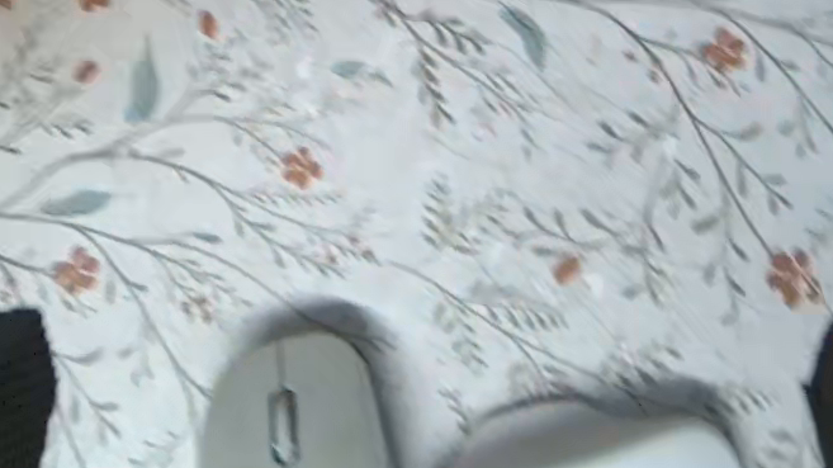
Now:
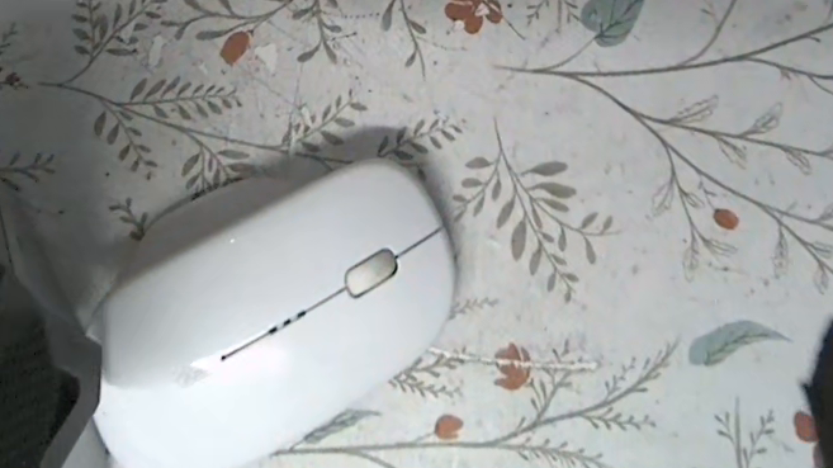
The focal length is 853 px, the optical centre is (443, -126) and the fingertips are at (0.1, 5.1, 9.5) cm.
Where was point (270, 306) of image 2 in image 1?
out of view
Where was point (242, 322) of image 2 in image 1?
out of view
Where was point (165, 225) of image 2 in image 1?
[495, 429]
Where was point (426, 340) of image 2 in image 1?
out of view
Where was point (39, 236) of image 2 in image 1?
[385, 410]
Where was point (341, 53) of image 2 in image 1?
[663, 297]
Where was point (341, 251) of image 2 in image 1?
out of view
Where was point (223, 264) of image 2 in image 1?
out of view
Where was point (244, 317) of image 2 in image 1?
out of view
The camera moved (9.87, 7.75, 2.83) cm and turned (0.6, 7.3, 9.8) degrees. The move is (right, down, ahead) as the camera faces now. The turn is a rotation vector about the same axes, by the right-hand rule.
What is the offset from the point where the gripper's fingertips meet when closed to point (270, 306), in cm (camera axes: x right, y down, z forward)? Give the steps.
Same point in image 1: out of view, so can't triangulate
Estimated depth ≈ 24.2 cm
Right of the camera ≈ -4.9 cm
Down from the camera ≈ 11.4 cm
From the fingertips = (right, down, depth) - fingertips = (-4.9, 11.4, 24.2) - (0.1, 5.1, 9.5) = (-5.0, 6.3, 14.7) cm
If I closed now, would that point be between the fingertips? no
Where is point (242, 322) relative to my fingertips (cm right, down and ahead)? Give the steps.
Same point in image 1: out of view, so can't triangulate
Estimated depth ≈ 24.1 cm
Right of the camera ≈ -5.7 cm
Down from the camera ≈ 11.8 cm
From the fingertips = (right, down, depth) - fingertips = (-5.7, 11.8, 24.1) - (0.1, 5.1, 9.5) = (-5.8, 6.7, 14.6) cm
If I closed now, would that point be between the fingertips? no
